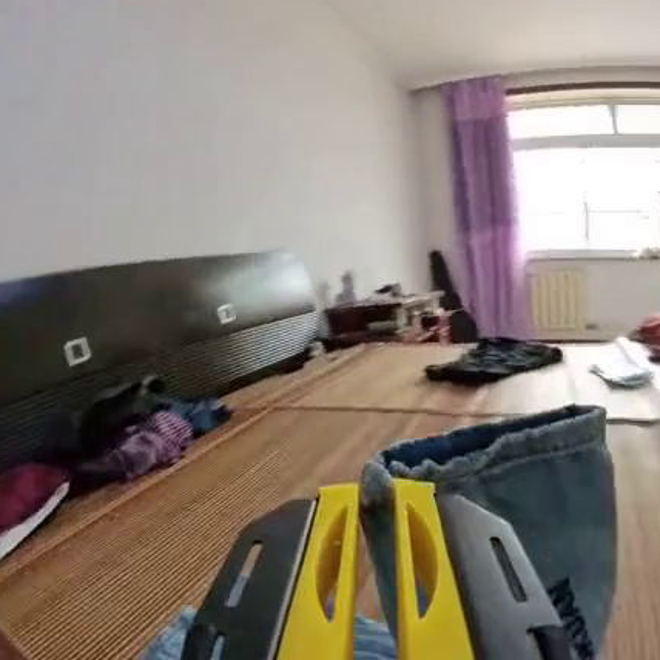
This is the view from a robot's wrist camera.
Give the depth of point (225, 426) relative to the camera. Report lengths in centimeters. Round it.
117

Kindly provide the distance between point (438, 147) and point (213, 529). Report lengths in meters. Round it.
3.81

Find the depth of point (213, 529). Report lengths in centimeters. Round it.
66

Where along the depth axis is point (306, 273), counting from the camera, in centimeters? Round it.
226

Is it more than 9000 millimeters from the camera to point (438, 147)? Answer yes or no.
No.

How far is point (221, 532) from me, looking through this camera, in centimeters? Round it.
66

